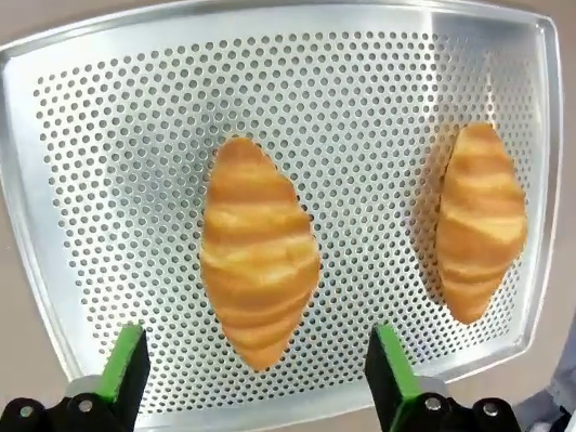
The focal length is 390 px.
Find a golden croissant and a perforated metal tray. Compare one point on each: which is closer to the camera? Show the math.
Golden croissant: at (260, 252), depth: about 20.1 cm
Perforated metal tray: at (354, 86), depth: about 22.4 cm
Comparison: 20.1 < 22.4
Closer: golden croissant
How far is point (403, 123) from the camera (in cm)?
23.4
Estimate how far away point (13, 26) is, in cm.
18.8
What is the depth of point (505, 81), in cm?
23.4
